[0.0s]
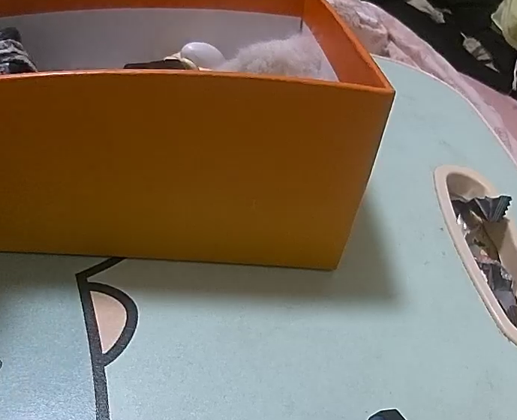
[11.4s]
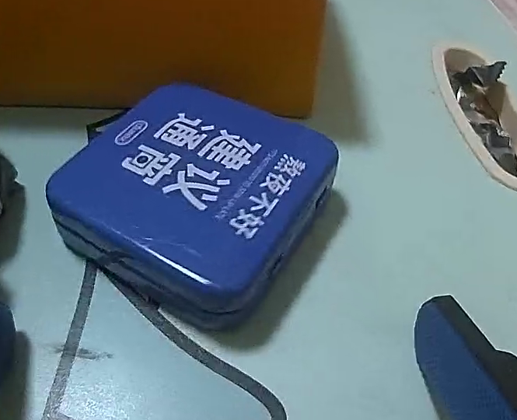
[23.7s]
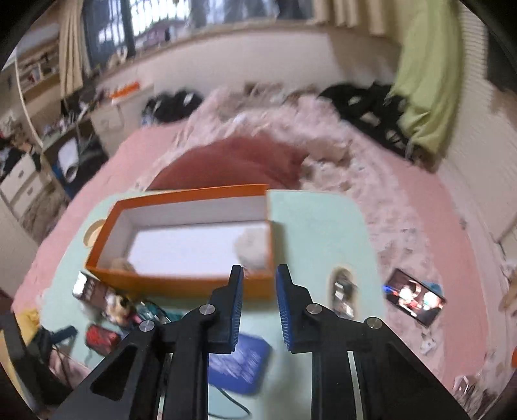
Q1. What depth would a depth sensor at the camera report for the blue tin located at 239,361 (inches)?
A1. 6.1

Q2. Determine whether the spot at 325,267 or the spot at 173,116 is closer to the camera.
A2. spot at 325,267

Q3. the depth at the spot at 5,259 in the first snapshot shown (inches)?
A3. 5.6

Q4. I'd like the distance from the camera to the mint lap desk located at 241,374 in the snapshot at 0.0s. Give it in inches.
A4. 4.9

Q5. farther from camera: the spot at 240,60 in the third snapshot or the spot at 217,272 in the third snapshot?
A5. spot at 240,60 in the third snapshot

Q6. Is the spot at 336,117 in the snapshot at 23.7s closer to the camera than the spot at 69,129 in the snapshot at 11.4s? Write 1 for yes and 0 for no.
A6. 0

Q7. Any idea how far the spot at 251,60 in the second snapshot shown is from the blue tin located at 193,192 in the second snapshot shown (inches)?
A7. 2.4

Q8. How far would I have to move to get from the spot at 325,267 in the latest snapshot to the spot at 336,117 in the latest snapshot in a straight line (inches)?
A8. 32.8

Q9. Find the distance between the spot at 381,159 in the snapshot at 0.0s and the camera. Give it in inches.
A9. 8.7

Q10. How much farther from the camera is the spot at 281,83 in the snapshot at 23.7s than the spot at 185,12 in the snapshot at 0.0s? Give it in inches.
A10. 32.3

